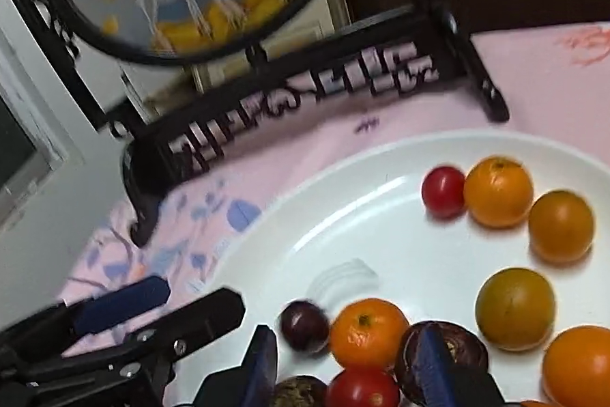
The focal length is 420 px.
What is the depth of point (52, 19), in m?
0.313
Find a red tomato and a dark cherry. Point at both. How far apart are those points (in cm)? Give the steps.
Red tomato: at (362, 396), depth ≈ 15.8 cm
Dark cherry: at (306, 328), depth ≈ 20.1 cm
Difference in the image plane ≈ 3.2 cm
Depth difference = 20.1 - 15.8 = 4.3 cm
Distance = sqrt(difference in the image plane^2 + depth difference^2) = sqrt(3.2^2 + 4.3^2) = 5.4 cm
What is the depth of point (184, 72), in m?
1.377
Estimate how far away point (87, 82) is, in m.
1.082
